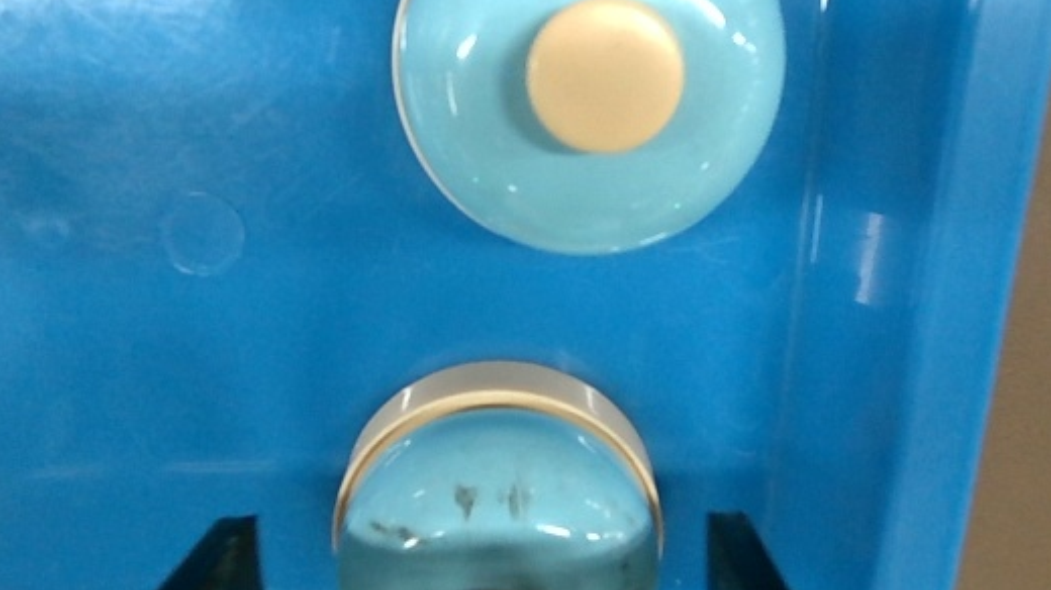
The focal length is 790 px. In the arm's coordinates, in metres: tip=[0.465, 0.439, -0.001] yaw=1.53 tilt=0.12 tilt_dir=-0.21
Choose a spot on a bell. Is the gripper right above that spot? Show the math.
Bell: pixel (500, 556)
Going straight down, the gripper lands at: (482, 530)
Error right in the image ≈ 0.006 m
Error up in the image ≈ 0.019 m (as if seen from straight overhead; perspective puts the point's pixel below the landing spot)
Image right, in the arm's axes = (cos(yaw), sin(yaw)) = (cos(1.53), sin(1.53)) = (0.041, 0.999)
Image up, in the arm's axes = (-sin(yaw), cos(yaw)) = (-0.999, 0.041)
Move = error right × image right + error up × image up = 0.006 × (0.041, 0.999) + 0.019 × (-0.999, 0.041) = (-0.019, 0.007) m
Target = tip + move = (0.465, 0.439) + (-0.019, 0.007) = (0.446, 0.446) m
Length of the move = √((-0.019)² + 0.007²) = 0.02025 m
Lined up (within 0.02 m)? 0.02025 ≥ 0.02, so no
